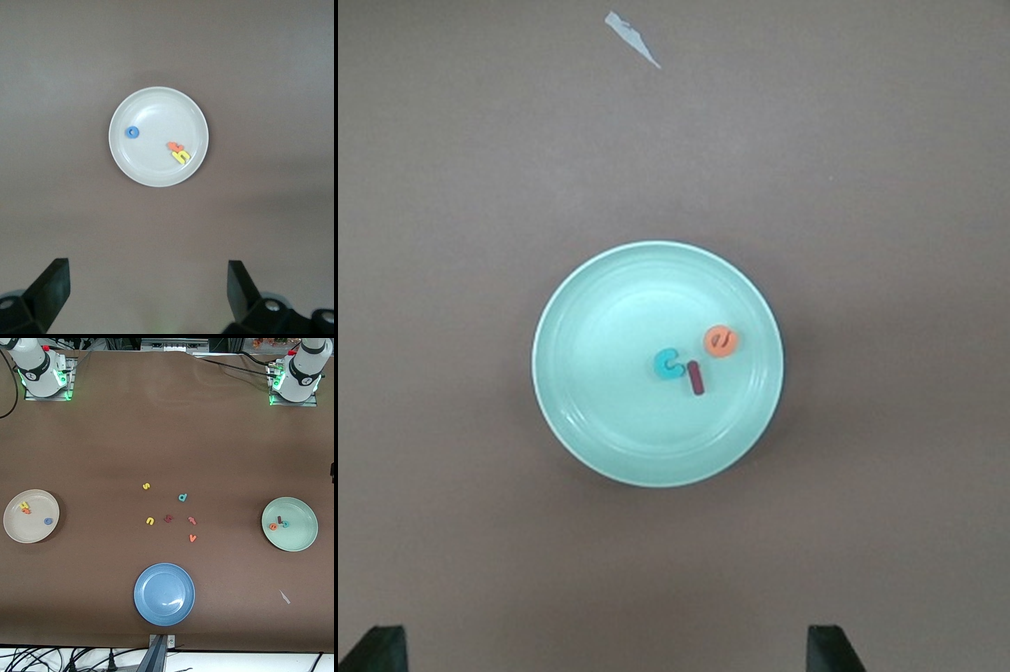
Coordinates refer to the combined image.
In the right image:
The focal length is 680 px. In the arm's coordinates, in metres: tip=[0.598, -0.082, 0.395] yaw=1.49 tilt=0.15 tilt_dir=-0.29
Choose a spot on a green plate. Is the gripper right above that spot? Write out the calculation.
Green plate: pixel (614, 397)
Where the gripper would land: (655, 345)
Error right in the image ≈ -0.034 m
Error up in the image ≈ -0.042 m
Image right, in the arm's axes = (cos(yaw), sin(yaw)) = (cos(1.49), sin(1.49)) = (0.081, 0.997)
Image up, in the arm's axes = (-sin(yaw), cos(yaw)) = (-0.997, 0.081)
Move = error right × image right + error up × image up = -0.034 × (0.081, 0.997) + (-0.042) × (-0.997, 0.081) = (0.039, -0.037) m
Target = tip + move = (0.598, -0.082) + (0.039, -0.037) = (0.637, -0.119) m
Distance to move = √(0.039² + (-0.037)²) = 0.054 m
Lined up (within 0.02 m)? 0.054 ≥ 0.02, so no
